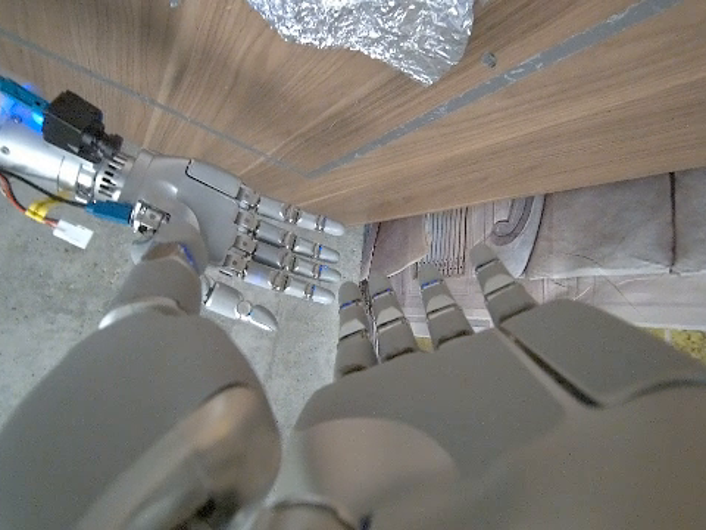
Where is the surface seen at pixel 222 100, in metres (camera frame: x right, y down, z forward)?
(-0.180, -0.209, 0.463)

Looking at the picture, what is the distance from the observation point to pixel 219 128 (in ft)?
1.770

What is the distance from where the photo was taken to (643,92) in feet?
1.003

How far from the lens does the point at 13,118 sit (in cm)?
22.8

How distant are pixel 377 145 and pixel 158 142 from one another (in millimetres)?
438

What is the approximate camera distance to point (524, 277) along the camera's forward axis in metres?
0.554

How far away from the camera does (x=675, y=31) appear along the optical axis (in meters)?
0.248

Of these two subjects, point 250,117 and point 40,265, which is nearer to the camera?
point 250,117

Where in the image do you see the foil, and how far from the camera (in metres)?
(364, 31), 0.299 metres

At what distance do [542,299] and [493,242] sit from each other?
13.4cm

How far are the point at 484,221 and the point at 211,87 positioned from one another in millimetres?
503

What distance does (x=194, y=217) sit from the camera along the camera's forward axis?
0.979 feet

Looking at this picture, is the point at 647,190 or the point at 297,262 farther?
the point at 647,190

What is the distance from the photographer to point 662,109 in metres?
0.322

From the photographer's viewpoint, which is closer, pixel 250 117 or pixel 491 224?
pixel 250 117

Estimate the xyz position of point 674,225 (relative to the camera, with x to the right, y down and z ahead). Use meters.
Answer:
(0.401, -0.045, 0.402)

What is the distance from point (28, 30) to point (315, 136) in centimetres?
35.1

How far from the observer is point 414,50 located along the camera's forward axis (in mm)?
308
